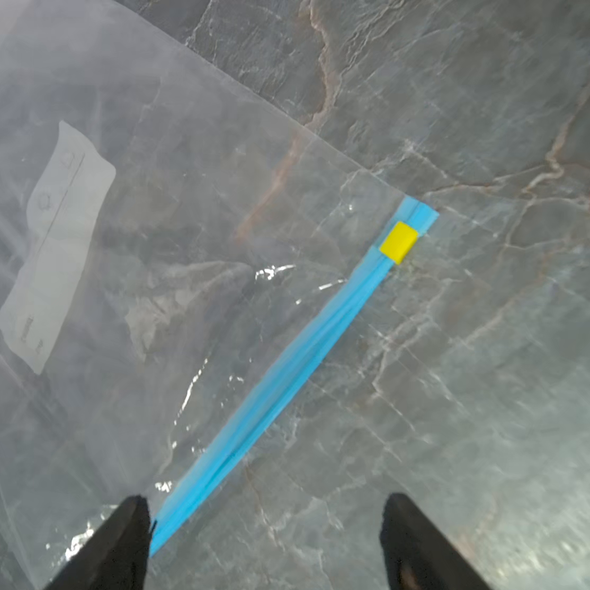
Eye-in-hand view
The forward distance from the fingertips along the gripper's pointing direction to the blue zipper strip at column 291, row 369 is 0.077 m.
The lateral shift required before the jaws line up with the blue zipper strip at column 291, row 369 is 0.015 m right.
